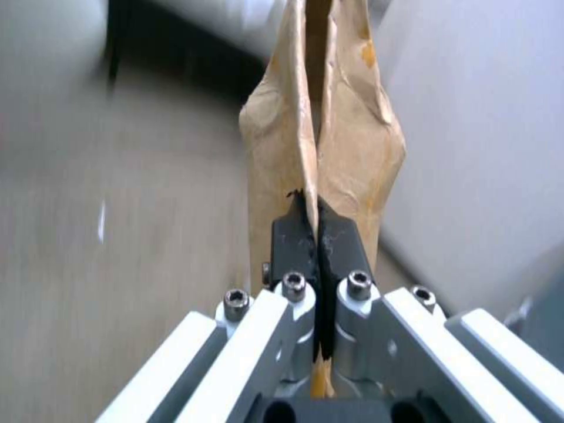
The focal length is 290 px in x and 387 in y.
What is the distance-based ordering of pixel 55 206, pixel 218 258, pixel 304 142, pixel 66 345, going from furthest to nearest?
pixel 218 258 > pixel 55 206 > pixel 66 345 > pixel 304 142

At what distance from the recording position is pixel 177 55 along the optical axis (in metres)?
1.17

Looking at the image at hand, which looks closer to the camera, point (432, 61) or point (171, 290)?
point (171, 290)

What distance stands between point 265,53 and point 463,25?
85.9 cm

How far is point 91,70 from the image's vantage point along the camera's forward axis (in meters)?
1.08

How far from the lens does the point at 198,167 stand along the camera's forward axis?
1.04 metres

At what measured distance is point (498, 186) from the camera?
3.752ft

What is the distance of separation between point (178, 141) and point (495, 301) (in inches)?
53.13

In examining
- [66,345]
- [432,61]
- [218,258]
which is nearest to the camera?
[66,345]

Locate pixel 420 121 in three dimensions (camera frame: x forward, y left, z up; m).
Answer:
(1.323, -0.643, 0.317)

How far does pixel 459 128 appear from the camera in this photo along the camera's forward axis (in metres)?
1.23

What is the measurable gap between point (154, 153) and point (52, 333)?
22.54 inches

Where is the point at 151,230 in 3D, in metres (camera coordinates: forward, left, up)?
(0.722, 0.330, -0.035)

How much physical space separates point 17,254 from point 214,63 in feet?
3.12

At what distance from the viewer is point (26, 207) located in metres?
0.58

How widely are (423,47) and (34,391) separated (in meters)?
1.55

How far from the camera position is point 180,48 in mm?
1150

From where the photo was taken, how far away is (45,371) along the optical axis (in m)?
0.43

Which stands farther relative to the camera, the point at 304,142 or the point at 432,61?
the point at 432,61

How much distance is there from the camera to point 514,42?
1110 millimetres

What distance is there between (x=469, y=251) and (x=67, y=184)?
4.664 ft

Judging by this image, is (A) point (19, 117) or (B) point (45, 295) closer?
(B) point (45, 295)

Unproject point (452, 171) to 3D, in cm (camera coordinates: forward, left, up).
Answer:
(124.2, -74.6, 13.4)
